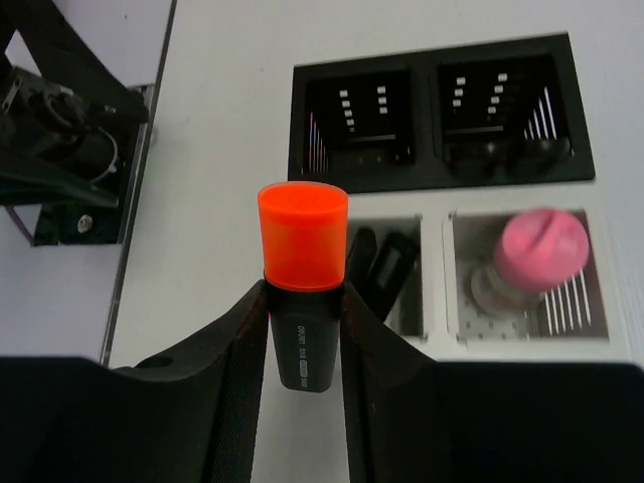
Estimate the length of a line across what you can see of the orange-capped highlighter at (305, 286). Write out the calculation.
True size ~ 2.6 cm
Edges: (267, 284), (342, 288)
Apparent size = sqrt((342 - 267)**2 + (288 - 284)**2) = 75 px
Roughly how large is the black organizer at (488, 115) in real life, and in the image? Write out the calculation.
True size ~ 18.5 cm
Edges: (291, 135), (582, 106)
Apparent size = sqrt((582 - 291)**2 + (135 - 106)**2) = 292 px
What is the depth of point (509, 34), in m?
0.41
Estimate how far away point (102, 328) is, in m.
0.41
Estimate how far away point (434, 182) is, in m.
0.24
